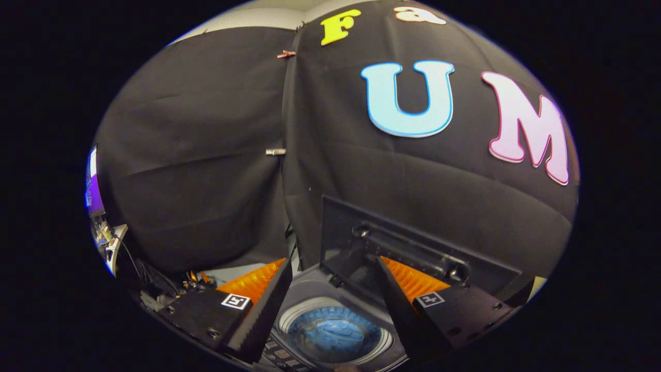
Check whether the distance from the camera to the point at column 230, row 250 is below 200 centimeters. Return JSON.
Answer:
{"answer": true}
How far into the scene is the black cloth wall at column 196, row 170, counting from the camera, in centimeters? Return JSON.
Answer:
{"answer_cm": 64}
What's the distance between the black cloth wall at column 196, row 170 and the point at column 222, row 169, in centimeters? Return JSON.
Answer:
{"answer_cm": 15}
